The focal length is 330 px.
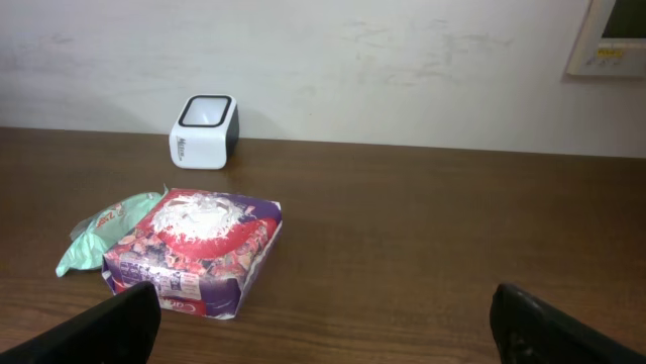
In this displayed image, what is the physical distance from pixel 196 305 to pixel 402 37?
48.6 centimetres

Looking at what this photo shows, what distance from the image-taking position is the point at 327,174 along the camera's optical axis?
52.3cm

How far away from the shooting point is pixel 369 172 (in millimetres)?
532

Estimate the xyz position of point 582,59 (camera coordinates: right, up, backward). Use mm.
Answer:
(405, 187, -499)

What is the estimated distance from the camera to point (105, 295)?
0.308 meters

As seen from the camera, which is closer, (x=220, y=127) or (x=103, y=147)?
(x=220, y=127)

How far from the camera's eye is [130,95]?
63.1 cm

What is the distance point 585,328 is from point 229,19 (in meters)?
0.603

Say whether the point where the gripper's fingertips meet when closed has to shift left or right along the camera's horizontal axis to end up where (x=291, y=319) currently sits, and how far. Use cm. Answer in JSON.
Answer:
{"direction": "left", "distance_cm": 2.5}

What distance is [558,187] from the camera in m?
0.498

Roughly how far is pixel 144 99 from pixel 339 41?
1.280 ft

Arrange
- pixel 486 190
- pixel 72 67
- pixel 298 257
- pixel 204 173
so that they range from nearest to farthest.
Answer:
pixel 298 257 < pixel 486 190 < pixel 204 173 < pixel 72 67

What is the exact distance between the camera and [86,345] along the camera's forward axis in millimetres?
68

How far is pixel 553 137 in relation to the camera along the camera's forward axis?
58.2cm

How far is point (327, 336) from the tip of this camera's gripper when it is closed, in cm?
20.4

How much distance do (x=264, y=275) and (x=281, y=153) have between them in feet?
0.968

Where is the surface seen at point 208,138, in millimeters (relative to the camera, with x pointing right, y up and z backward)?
(-172, 66, -504)

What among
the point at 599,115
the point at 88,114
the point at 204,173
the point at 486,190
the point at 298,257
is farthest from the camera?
the point at 88,114

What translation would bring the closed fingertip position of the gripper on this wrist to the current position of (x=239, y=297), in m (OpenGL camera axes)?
(-0.068, -0.064, -0.183)

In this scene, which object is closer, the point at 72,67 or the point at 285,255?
the point at 285,255

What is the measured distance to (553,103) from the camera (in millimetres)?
553

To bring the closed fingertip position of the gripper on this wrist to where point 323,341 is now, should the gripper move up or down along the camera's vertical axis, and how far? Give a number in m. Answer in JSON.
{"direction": "down", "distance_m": 0.098}

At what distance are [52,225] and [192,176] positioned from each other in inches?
7.16

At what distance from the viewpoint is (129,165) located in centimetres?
54.3

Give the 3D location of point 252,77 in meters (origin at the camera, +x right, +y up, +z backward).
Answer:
(-0.121, 0.186, -0.590)

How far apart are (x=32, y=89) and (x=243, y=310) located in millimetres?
682
